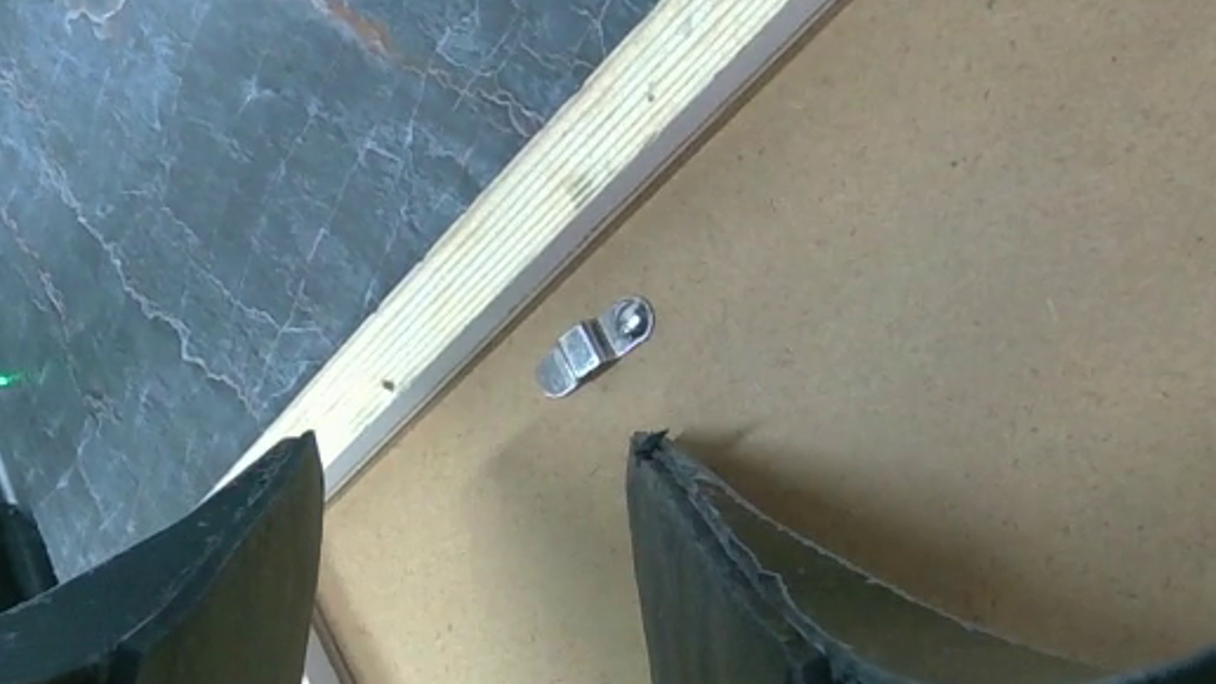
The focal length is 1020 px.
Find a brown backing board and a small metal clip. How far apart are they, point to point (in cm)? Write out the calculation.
Brown backing board: at (1061, 258), depth ≈ 12.2 cm
Small metal clip: at (604, 338), depth ≈ 15.9 cm
Difference in the image plane ≈ 5.2 cm
Depth difference = 15.9 − 12.2 = 3.7 cm
Total distance = √(difference in the image plane² + depth difference²) = √(5.2² + 3.7²) = 6.4 cm
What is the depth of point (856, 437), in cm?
13.6
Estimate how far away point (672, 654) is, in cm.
11.4
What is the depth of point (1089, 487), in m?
0.120
